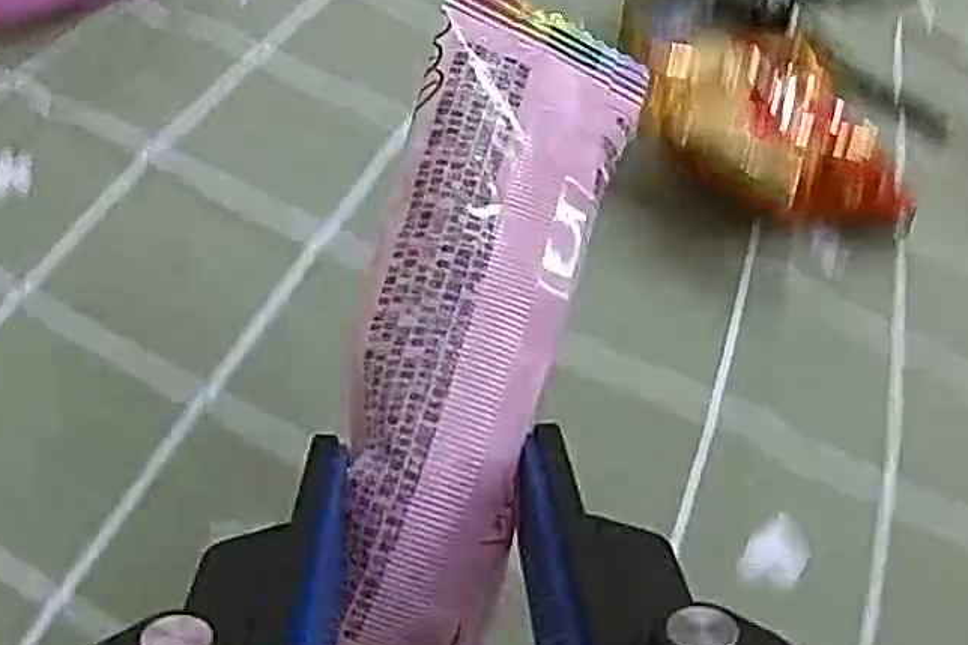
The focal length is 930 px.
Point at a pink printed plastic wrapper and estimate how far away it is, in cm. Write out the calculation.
Location: (523, 121)
Endpoints: (363, 336), (542, 386)
Size in pixels = sqrt((542 - 363)^2 + (386 - 336)^2) = 186 px
Physical size ≈ 2.5 cm
Distance from the camera = focal length * physical size / size in pixels = 930 * 2.5 / 186 = 12.5 cm
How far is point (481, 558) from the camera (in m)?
0.11
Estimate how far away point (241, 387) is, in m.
0.18
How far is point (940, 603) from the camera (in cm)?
16.7
